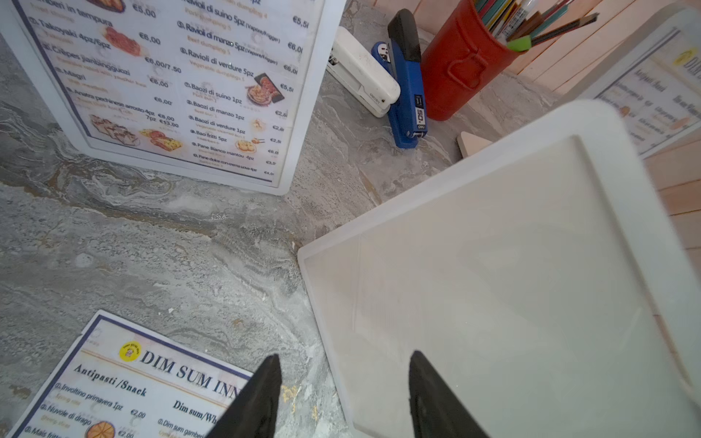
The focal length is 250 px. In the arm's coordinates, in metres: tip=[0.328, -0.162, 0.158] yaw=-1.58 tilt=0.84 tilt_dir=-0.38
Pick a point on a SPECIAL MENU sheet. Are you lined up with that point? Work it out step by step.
SPECIAL MENU sheet: pixel (178, 76)
Where the gripper would land, going straight down: (285, 329)
Offset right in the picture ≈ -0.089 m
Offset up in the picture ≈ 0.146 m
Picture right, in the arm's axes = (cos(yaw), sin(yaw)) = (cos(-1.58), sin(-1.58)) = (-0.009, -1.000)
Picture up, in the arm's axes = (-sin(yaw), cos(yaw)) = (1.000, -0.009)
Move = offset right × picture right + offset up × picture up = -0.089 × (-0.009, -1.000) + 0.146 × (1.000, -0.009) = (0.147, 0.088) m
Goal = tip + move = (0.328, -0.162) + (0.147, 0.088) = (0.475, -0.074) m
Length of the move = √(0.147² + 0.088²) = 0.171 m
Lined up (within 0.02 m)? 0.171 ≥ 0.02, so no
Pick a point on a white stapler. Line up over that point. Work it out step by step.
White stapler: pixel (354, 67)
Where the gripper would land, going straight down: (285, 329)
Offset right in the picture ≈ 0.056 m
Offset up in the picture ≈ 0.268 m
Picture right, in the arm's axes = (cos(yaw), sin(yaw)) = (cos(-1.58), sin(-1.58)) = (-0.009, -1.000)
Picture up, in the arm's axes = (-sin(yaw), cos(yaw)) = (1.000, -0.009)
Move = offset right × picture right + offset up × picture up = 0.056 × (-0.009, -1.000) + 0.268 × (1.000, -0.009) = (0.267, -0.058) m
Goal = tip + move = (0.328, -0.162) + (0.267, -0.058) = (0.595, -0.220) m
Length of the move = √(0.267² + (-0.058)²) = 0.273 m
Lined up to begin with (within 0.02 m)? 0.273 ≥ 0.02, so no
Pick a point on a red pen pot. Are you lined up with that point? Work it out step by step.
Red pen pot: pixel (463, 58)
Where the gripper would land, going straight down: (285, 329)
Offset right in the picture ≈ 0.168 m
Offset up in the picture ≈ 0.270 m
Picture right, in the arm's axes = (cos(yaw), sin(yaw)) = (cos(-1.58), sin(-1.58)) = (-0.009, -1.000)
Picture up, in the arm's axes = (-sin(yaw), cos(yaw)) = (1.000, -0.009)
Move = offset right × picture right + offset up × picture up = 0.168 × (-0.009, -1.000) + 0.270 × (1.000, -0.009) = (0.268, -0.170) m
Goal = tip + move = (0.328, -0.162) + (0.268, -0.170) = (0.596, -0.332) m
Length of the move = √(0.268² + (-0.170)²) = 0.317 m
Lined up (within 0.02 m)? 0.317 ≥ 0.02, so no
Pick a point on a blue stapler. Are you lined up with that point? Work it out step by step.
Blue stapler: pixel (398, 53)
Where the gripper would land, going straight down: (285, 329)
Offset right in the picture ≈ 0.111 m
Offset up in the picture ≈ 0.299 m
Picture right, in the arm's axes = (cos(yaw), sin(yaw)) = (cos(-1.58), sin(-1.58)) = (-0.009, -1.000)
Picture up, in the arm's axes = (-sin(yaw), cos(yaw)) = (1.000, -0.009)
Move = offset right × picture right + offset up × picture up = 0.111 × (-0.009, -1.000) + 0.299 × (1.000, -0.009) = (0.298, -0.114) m
Goal = tip + move = (0.328, -0.162) + (0.298, -0.114) = (0.626, -0.276) m
Length of the move = √(0.298² + (-0.114)²) = 0.319 m
Lined up (within 0.02 m)? 0.319 ≥ 0.02, so no
